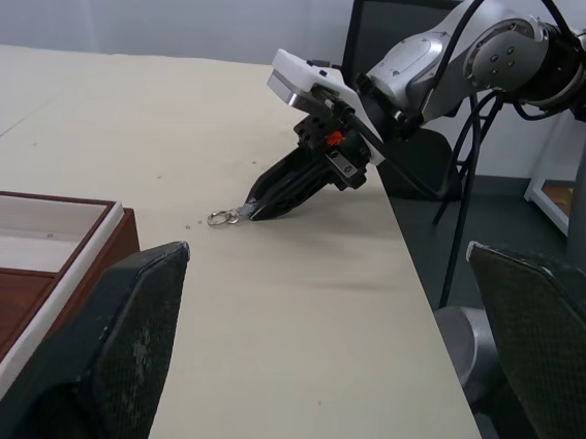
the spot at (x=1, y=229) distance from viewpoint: 248 millimeters
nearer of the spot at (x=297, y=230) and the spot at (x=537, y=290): The spot at (x=537, y=290)
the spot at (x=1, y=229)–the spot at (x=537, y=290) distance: 283 millimeters
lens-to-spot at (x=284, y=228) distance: 329 millimeters
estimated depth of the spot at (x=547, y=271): 74 millimeters
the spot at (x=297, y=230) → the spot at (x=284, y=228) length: 10 millimeters
